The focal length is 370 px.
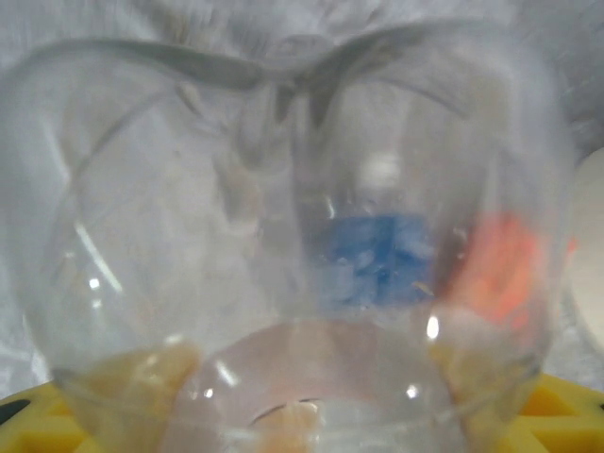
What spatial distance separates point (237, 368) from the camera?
77 mm

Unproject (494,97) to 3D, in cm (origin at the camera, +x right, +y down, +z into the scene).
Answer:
(16.4, -11.3, 32.0)

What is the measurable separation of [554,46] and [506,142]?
5.20 inches

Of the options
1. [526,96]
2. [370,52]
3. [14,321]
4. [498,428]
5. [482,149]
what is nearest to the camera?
[498,428]

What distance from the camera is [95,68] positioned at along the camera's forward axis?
0.691 feet

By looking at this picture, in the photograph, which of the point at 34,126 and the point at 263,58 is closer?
the point at 34,126

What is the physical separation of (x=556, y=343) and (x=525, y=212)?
114mm

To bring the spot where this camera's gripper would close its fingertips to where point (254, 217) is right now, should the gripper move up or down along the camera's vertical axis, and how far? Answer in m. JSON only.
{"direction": "up", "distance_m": 0.041}

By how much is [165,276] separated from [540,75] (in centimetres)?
37.3

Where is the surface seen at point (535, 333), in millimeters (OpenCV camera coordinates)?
(190, 88, 304)

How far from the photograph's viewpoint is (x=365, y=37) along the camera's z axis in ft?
0.92

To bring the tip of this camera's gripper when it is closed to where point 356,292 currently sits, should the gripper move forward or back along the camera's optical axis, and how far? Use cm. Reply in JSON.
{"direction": "forward", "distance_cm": 10.1}

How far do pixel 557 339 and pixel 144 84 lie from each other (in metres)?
0.37

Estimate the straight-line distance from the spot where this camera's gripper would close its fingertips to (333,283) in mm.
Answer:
108

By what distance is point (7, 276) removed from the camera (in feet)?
0.60

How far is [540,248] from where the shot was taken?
12.48 inches

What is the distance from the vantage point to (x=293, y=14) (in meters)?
0.26

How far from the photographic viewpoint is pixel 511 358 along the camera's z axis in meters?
0.29

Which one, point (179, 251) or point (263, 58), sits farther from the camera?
point (263, 58)

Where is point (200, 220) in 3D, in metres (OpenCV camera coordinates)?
(-0.063, -0.004, 0.220)

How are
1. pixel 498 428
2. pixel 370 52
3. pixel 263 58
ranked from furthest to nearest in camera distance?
1. pixel 370 52
2. pixel 263 58
3. pixel 498 428

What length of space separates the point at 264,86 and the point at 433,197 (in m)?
0.15

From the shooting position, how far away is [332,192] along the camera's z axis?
25.2cm

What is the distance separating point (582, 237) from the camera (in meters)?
0.30

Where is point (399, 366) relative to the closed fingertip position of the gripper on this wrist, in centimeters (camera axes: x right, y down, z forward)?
(1.8, -0.5, -1.5)

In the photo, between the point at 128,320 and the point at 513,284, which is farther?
the point at 513,284

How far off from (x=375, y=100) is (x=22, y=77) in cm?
22.0
